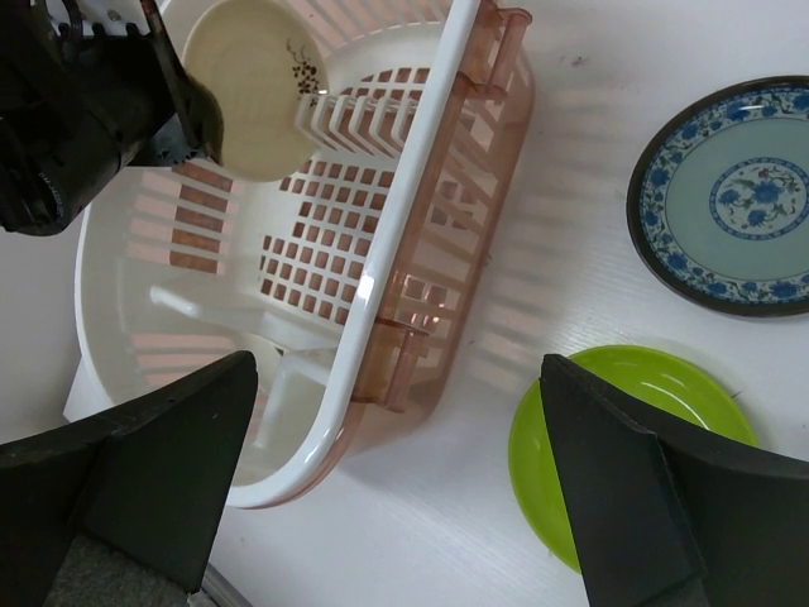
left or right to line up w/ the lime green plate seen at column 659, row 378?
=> right
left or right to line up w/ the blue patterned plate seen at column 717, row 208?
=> right
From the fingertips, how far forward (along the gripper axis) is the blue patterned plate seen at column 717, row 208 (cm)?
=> 17.4 centimeters
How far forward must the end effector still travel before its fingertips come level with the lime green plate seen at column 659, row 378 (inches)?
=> 3.4 inches
